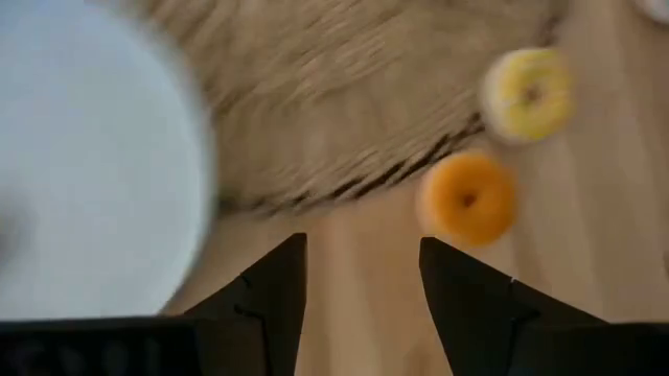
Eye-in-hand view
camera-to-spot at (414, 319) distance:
18.5 cm.
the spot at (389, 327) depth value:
18.4 cm.
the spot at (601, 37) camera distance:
19.5 cm.
